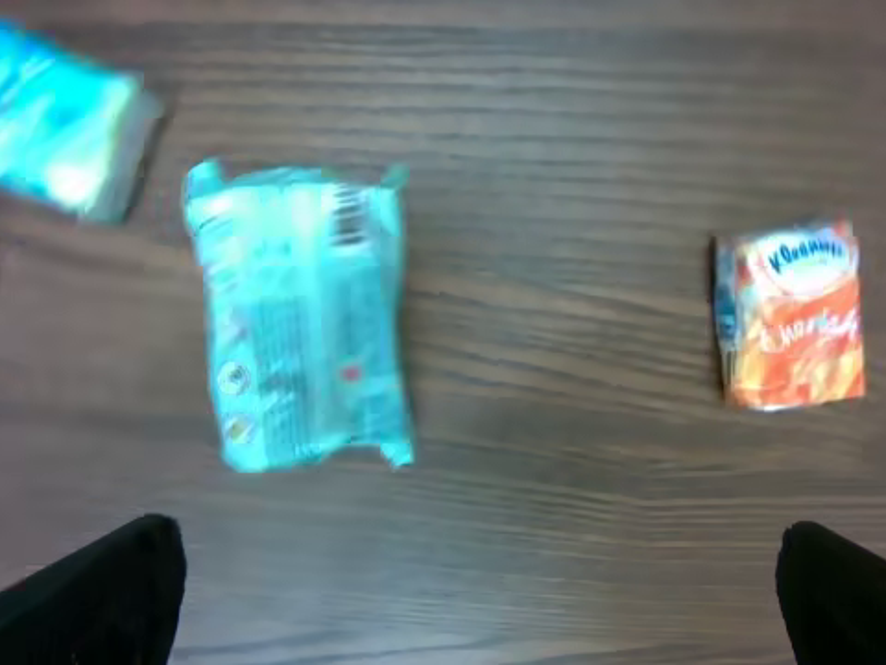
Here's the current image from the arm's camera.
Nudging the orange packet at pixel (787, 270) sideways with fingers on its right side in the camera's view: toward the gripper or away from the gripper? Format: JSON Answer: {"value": "toward the gripper"}
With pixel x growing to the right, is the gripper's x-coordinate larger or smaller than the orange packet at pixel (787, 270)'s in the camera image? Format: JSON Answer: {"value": "smaller"}
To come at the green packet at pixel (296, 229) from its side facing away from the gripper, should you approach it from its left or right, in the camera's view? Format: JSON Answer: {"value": "left"}
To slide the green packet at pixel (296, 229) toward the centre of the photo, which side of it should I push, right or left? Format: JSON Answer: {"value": "left"}
